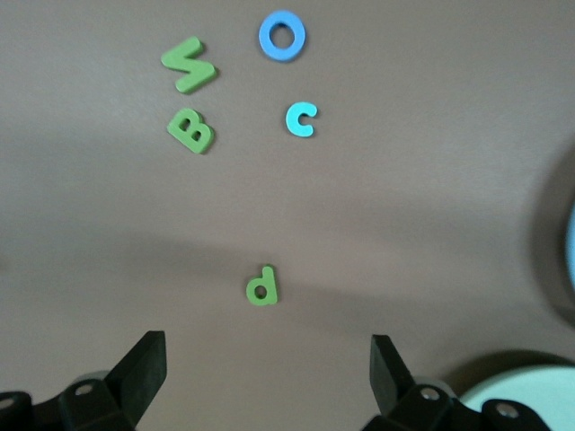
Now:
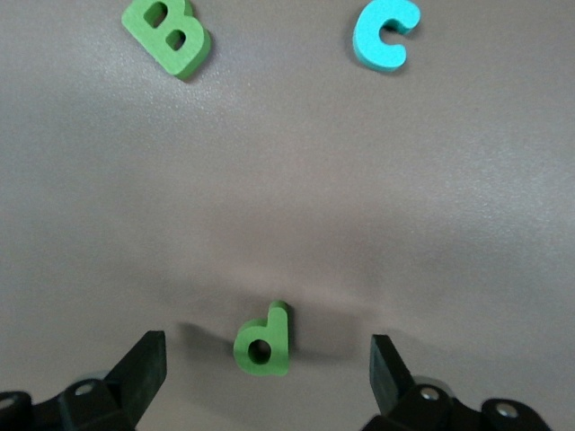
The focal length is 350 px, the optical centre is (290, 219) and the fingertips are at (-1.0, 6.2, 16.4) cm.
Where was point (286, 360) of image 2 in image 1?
[276, 294]
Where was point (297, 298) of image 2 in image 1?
[277, 260]
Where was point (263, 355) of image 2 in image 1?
[262, 293]
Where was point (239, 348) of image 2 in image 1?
[249, 291]
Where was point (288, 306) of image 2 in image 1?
[273, 266]
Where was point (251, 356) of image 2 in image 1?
[256, 295]
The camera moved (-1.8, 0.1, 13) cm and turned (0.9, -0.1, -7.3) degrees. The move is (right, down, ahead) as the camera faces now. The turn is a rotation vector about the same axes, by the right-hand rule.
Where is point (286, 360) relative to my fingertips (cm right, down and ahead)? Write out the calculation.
Same point in image 1: (276, 294)
Lens distortion: small
Corrected for the turn = (276, 294) rotated by (-0.9, 0.1, 7.3) degrees = (267, 297)
Parallax in y = 297 - 360 = -63 px
Pixels from centre = 297 - 219 = 78 px
Depth = (focal length * move down - pixels from centre * move ahead) / parallax = (350 * 0.1 - 78 * 13) / (-63) = (35 - 1014) / (-63) = -979 / (-63) = 15.5 cm
Right of the camera = (x - centre x) * depth / focal length = (286 - 290) * 15.5 / 350 = -0.2 cm
Down from the camera = (y - centre y) * depth / focal length = (360 - 219) * 15.5 / 350 = 6.2 cm
From the fingertips = (right, down, depth) - fingertips = (-0.2, 6.2, 15.5) - (-1.0, 6.2, 16.4) = (0.8, 0.0, -0.9) cm
Is that point where the fingertips would close? yes
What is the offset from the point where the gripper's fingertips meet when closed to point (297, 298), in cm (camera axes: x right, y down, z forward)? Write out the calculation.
Same point in image 1: (277, 260)
Lens distortion: small
Corrected for the turn = (277, 260) rotated by (-0.9, 0.1, 7.3) degrees = (272, 264)
Parallax in y = 264 - 298 = -34 px
Pixels from centre = 264 - 219 = 45 px
Depth = (focal length * move down - pixels from centre * move ahead) / parallax = (350 * 0.1 - 45 * 13) / (-34) = (35 - 585) / (-34) = -550 / (-34) = 16.2 cm
Right of the camera = (x - centre x) * depth / focal length = (297 - 290) * 16.2 / 350 = 0.3 cm
Down from the camera = (y - centre y) * depth / focal length = (298 - 219) * 16.2 / 350 = 3.7 cm
From the fingertips = (right, down, depth) - fingertips = (0.3, 3.7, 16.2) - (-1.0, 6.2, 16.4) = (1.3, -2.5, -0.2) cm
Is that point where the fingertips would close? no
